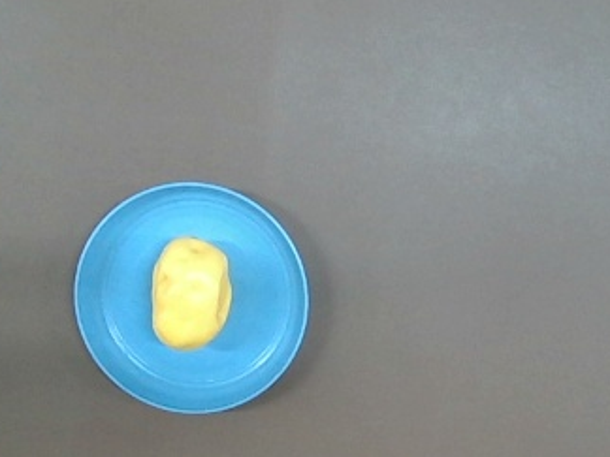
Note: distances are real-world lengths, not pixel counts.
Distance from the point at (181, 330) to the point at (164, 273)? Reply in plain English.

Roughly 5 cm in a straight line.

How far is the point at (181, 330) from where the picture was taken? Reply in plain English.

I'd estimate 59 cm.

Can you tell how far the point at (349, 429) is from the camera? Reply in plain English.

Approximately 65 cm.

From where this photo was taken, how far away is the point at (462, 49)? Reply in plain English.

62 cm from the camera.

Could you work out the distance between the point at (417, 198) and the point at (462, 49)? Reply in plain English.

I'd say 13 cm.

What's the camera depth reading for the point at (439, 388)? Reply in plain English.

It's roughly 64 cm from the lens.

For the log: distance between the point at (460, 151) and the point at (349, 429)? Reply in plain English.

~27 cm

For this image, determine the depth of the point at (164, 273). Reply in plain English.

Roughly 60 cm.

